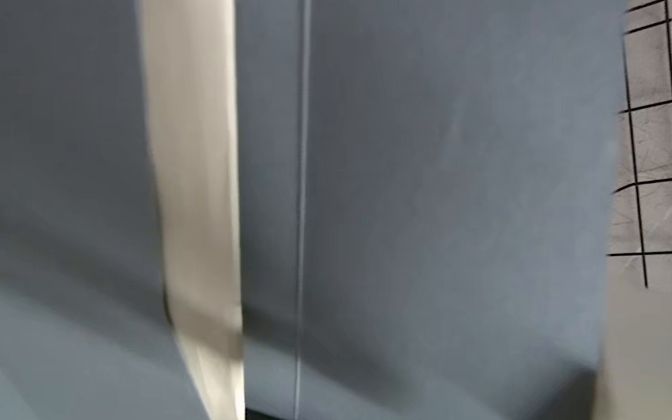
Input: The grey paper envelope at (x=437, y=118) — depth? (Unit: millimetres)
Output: 58 millimetres
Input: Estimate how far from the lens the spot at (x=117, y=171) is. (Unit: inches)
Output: 2.9 inches
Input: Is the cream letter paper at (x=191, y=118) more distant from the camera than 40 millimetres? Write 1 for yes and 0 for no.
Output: 1
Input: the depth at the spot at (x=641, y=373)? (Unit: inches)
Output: 2.9 inches
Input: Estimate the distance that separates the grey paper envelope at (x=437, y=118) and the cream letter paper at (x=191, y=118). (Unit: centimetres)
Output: 3.5 centimetres
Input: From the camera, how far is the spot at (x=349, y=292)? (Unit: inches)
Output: 3.2 inches
